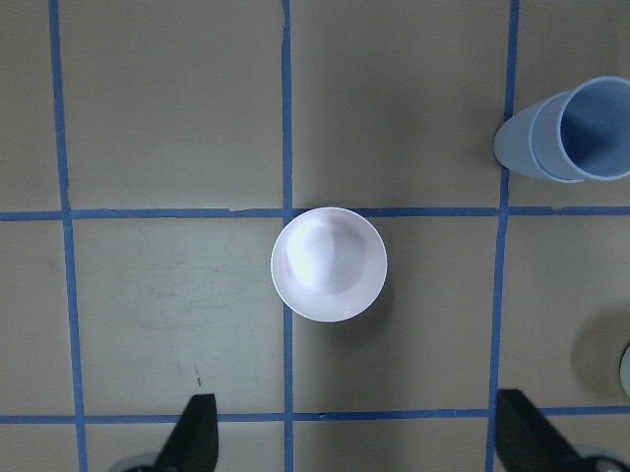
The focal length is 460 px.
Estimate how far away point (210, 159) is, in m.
0.495
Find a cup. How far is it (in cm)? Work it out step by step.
Position in the image: (329, 256)
Endpoints: (271, 264), (386, 264)
Size in the image = 386 - 271 = 115 px
True size ≈ 12.0 cm
Depth = focal length × true size / size in the image = 460 × 12.0 / 115 = 48.0 cm
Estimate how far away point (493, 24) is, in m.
0.478
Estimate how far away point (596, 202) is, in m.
0.514
